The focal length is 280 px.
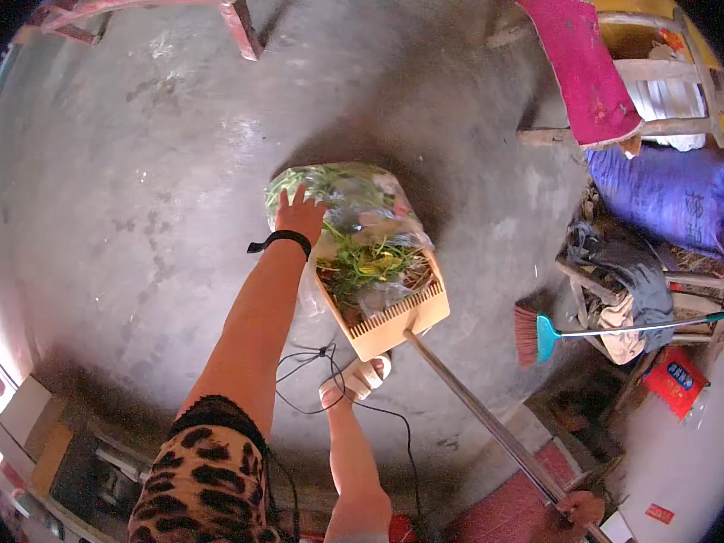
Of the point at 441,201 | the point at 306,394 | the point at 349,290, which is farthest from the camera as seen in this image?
the point at 306,394

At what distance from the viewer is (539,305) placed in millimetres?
894

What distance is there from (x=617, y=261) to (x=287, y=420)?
4.391ft

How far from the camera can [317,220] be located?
1.568 feet

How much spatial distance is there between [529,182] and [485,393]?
79.2 centimetres

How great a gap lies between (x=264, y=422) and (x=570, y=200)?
42.19 inches

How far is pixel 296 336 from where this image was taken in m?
0.782

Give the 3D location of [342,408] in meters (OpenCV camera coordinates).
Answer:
(-0.054, 0.381, 0.711)

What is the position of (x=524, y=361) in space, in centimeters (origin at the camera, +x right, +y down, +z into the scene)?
(65.2, 34.9, 93.2)

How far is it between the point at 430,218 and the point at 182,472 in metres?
0.765

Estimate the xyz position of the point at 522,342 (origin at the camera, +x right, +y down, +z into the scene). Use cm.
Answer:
(61.2, 26.4, 91.2)

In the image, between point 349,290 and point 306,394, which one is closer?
point 349,290

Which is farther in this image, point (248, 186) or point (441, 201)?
point (441, 201)

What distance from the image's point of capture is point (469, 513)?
1081 millimetres

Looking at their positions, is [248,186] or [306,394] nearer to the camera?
[248,186]

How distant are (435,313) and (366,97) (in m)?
0.564

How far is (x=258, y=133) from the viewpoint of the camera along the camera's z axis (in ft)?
1.923

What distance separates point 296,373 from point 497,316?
0.719 meters

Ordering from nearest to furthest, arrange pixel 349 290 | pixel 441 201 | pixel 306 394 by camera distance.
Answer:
1. pixel 349 290
2. pixel 441 201
3. pixel 306 394

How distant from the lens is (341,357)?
79.0cm

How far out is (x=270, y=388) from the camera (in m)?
0.246

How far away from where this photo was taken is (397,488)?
3.590 feet

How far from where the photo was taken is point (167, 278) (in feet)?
2.279
